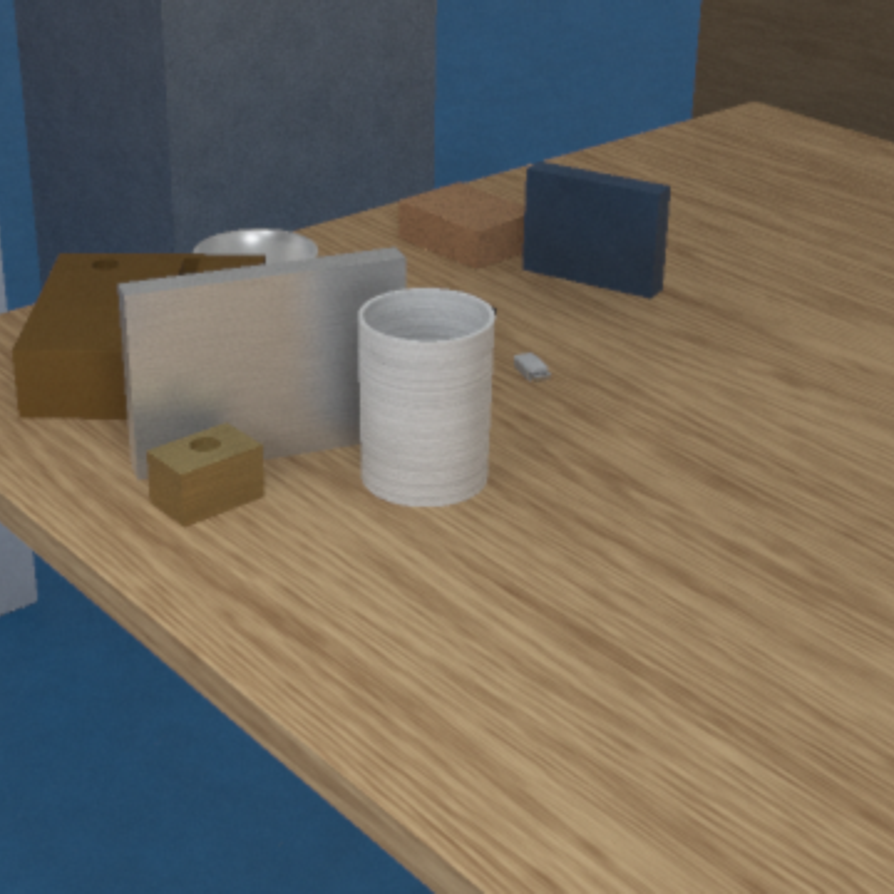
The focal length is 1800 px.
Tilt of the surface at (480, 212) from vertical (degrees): 90
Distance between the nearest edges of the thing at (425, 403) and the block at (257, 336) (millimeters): 13
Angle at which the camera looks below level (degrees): 28
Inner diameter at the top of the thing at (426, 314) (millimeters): 82
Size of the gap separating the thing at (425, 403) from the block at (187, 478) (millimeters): 67
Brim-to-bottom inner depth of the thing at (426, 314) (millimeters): 114
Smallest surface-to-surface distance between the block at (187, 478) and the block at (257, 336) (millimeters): 11
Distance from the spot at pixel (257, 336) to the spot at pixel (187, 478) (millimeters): 114
